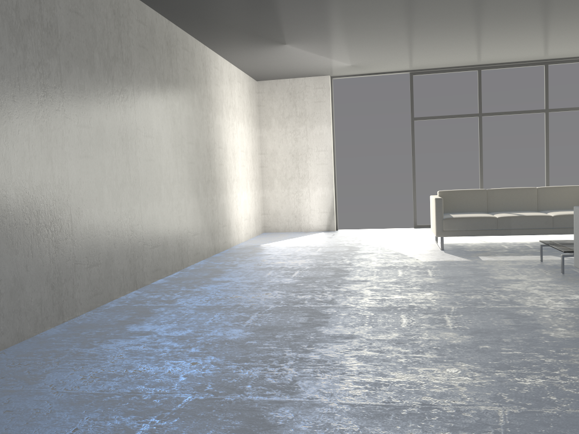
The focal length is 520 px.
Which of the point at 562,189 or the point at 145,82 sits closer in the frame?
the point at 145,82

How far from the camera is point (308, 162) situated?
8.49 metres

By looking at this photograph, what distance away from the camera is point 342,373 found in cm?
233

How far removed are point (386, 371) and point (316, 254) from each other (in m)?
3.68

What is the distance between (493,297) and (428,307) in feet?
1.79

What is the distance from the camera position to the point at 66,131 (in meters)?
3.49

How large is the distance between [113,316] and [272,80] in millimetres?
5809

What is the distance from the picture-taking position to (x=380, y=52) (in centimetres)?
691

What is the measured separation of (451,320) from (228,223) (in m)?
4.19

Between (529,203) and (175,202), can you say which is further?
(529,203)

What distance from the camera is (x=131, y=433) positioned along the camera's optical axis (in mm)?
1847

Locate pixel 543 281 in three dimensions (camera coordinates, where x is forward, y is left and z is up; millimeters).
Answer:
(4040, -1971, -499)

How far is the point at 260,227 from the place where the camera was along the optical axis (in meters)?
8.54

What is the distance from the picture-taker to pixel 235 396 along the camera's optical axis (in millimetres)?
2127

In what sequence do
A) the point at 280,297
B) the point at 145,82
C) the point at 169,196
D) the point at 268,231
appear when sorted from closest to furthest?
the point at 280,297, the point at 145,82, the point at 169,196, the point at 268,231

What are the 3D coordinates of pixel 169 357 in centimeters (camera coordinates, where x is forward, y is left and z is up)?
(265, 61, -71)

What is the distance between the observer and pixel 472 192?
633 centimetres

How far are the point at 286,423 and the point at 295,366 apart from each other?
1.88ft

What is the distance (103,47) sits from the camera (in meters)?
3.98

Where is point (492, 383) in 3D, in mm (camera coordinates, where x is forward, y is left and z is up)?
(2142, -832, -684)

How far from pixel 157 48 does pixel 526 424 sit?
439 cm

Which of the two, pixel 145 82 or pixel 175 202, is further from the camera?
pixel 175 202

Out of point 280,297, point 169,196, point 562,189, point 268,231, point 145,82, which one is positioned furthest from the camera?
point 268,231
